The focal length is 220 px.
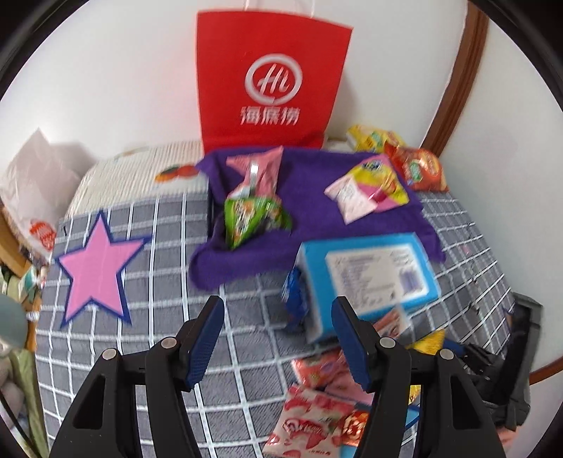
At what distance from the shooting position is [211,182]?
276 millimetres

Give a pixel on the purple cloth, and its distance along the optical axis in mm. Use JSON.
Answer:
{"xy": [309, 218], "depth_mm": 301}

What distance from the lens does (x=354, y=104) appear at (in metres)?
0.425

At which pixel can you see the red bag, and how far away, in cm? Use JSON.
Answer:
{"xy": [270, 80], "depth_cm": 25.3}

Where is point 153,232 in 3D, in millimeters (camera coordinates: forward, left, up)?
(256, 167, 16)

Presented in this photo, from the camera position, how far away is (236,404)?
0.525 ft

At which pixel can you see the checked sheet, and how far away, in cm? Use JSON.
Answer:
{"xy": [137, 333], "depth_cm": 18.2}

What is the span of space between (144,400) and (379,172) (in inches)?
17.17

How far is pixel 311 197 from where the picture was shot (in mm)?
326

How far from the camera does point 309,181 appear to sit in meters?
0.346

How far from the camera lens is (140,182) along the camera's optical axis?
313mm

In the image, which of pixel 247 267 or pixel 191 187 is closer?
pixel 247 267

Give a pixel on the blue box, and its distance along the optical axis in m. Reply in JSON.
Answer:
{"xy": [365, 278], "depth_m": 0.192}

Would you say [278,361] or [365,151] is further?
[365,151]

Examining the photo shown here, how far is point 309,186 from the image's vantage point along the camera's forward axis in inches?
13.37

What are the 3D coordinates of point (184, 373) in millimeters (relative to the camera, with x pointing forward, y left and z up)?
(61, 33, -45)

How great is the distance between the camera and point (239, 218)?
0.809ft

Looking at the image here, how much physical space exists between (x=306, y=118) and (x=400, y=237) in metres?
0.247

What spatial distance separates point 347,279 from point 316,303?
0.124ft

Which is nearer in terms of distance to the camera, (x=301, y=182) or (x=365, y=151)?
(x=301, y=182)

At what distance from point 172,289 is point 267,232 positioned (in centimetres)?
13.5
